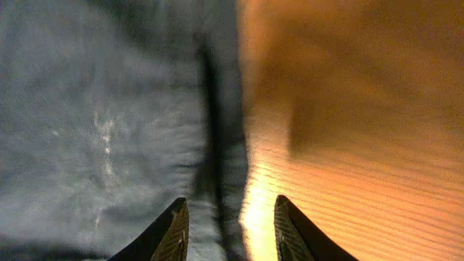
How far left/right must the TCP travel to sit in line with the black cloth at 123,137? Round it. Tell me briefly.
2 inches to the left, roughly.
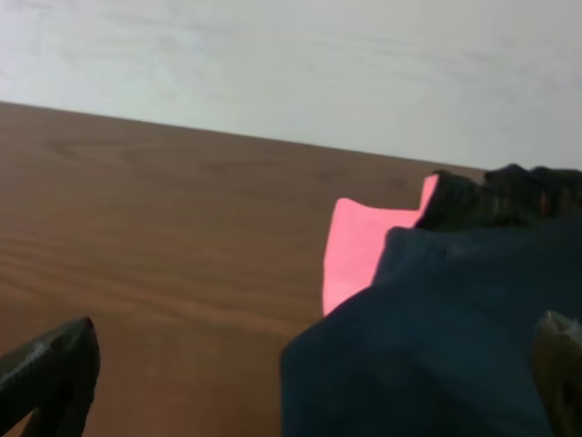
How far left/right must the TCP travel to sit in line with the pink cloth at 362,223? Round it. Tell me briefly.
2 inches to the right, roughly.
